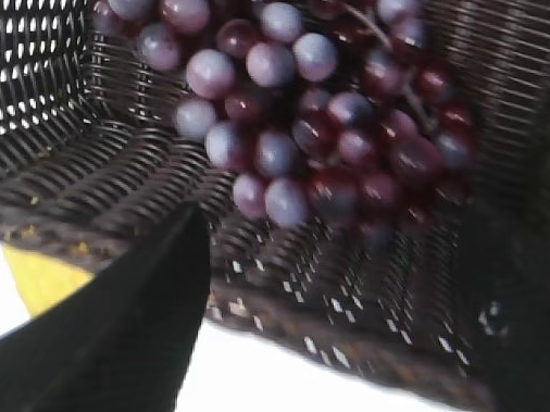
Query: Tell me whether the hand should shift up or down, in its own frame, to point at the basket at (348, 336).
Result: Down
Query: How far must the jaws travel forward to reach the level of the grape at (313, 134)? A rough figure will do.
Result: 11 centimetres
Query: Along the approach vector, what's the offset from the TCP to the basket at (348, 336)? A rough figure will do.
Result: 3 centimetres
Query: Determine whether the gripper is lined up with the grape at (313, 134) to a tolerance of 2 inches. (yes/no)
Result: Yes
